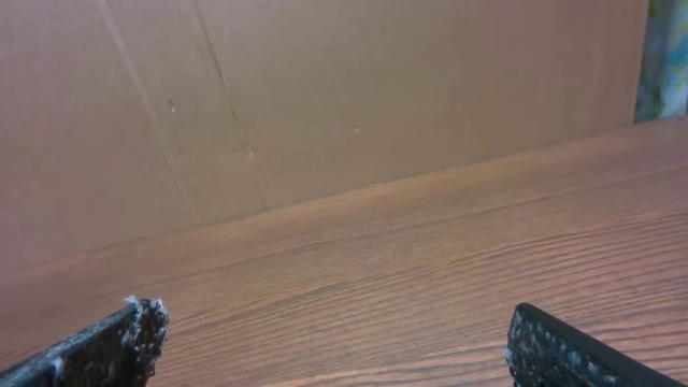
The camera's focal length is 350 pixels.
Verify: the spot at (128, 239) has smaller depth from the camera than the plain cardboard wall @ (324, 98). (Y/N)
N.
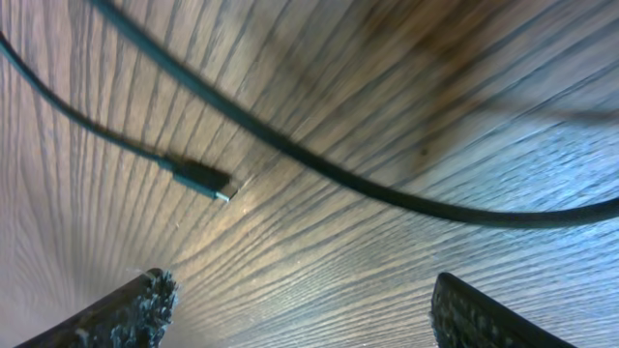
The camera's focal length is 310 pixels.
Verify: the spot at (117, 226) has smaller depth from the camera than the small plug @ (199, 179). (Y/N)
N.
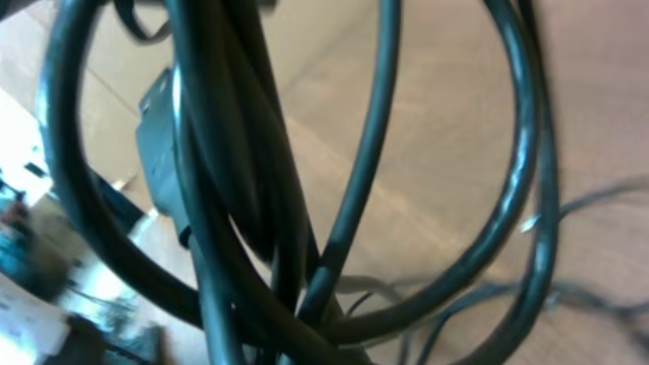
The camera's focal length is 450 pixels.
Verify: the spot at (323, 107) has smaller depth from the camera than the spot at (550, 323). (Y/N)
N.
